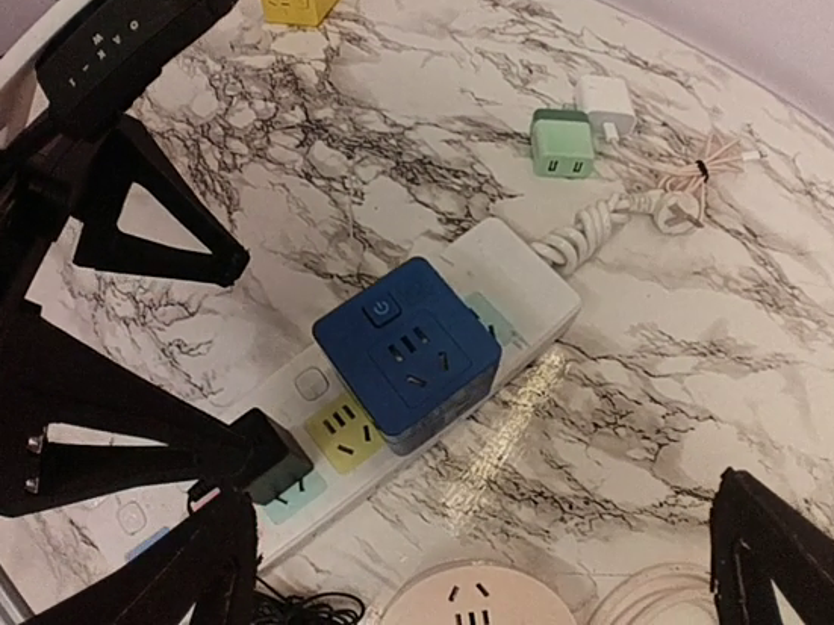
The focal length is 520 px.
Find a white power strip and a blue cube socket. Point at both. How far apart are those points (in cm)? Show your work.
White power strip: pixel (519, 298), depth ≈ 28.6 cm
Blue cube socket: pixel (415, 356), depth ≈ 20.5 cm
Difference in the image plane ≈ 5.2 cm
Depth difference = 28.6 - 20.5 = 8.1 cm
Straight-line distance = sqrt(difference in the image plane^2 + depth difference^2) = sqrt(5.2^2 + 8.1^2) = 9.6 cm
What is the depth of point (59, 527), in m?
0.22
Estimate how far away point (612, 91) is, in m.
0.38
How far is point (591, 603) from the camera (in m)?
0.23
